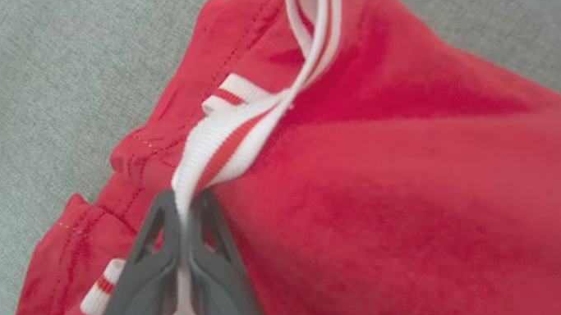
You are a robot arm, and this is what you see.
- what is distance of the spot at <117, 89> to the camera
Answer in cm. Format: JSON
- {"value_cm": 16.1}
- Determine whether the spot at <85, 43> is positioned at a distance of less than 37 centimeters from the camera. Format: JSON
- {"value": true}
- How far does the camera sit from the spot at <115, 35> in cm? Format: JSON
- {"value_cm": 17.0}
- Guess how far the spot at <80, 156> is from the lens. Answer in cm. Format: JSON
- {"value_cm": 15.4}
